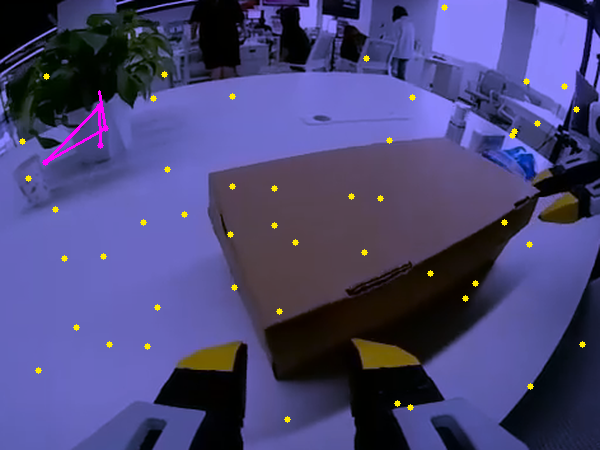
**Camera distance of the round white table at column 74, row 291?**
21.6 cm

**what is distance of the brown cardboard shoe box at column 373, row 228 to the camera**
15.1 cm

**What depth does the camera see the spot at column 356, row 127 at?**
54.3 cm

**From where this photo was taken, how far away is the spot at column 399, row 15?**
258.2 cm

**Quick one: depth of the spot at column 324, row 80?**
91.4 cm

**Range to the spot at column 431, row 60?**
355.7 cm

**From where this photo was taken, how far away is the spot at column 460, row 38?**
360.0 cm

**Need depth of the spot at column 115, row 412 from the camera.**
13.8 cm

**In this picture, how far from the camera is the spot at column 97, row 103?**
34.1 cm

